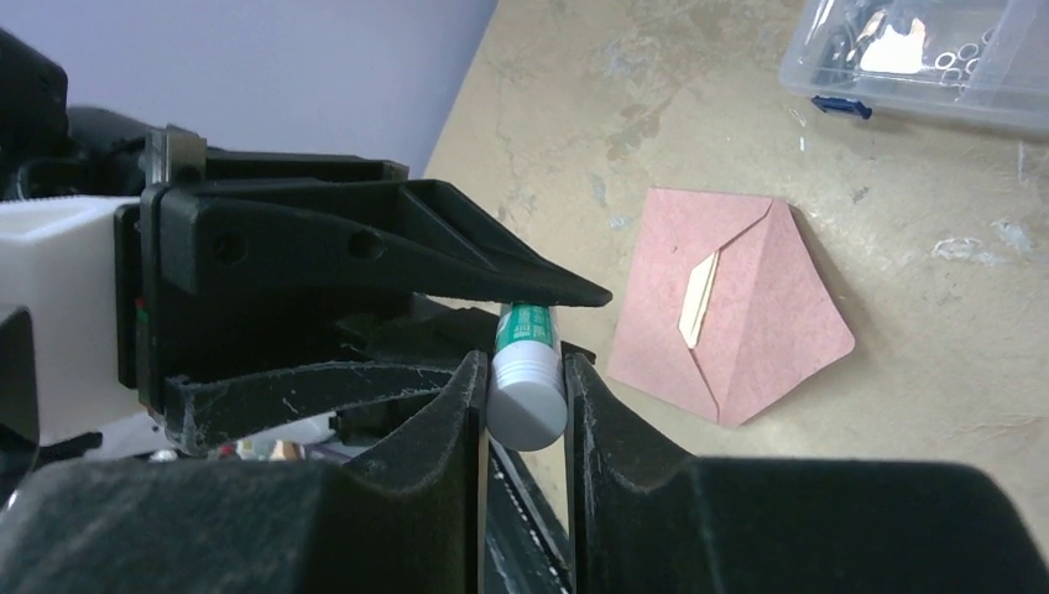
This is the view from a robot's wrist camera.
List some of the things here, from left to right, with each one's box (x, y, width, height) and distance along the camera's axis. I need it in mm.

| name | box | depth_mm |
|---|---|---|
| pink paper envelope | [607, 188, 248, 238] | 362 |
| clear plastic box | [779, 0, 270, 134] | 255 |
| small dark blue clip | [811, 97, 61, 23] | 308 |

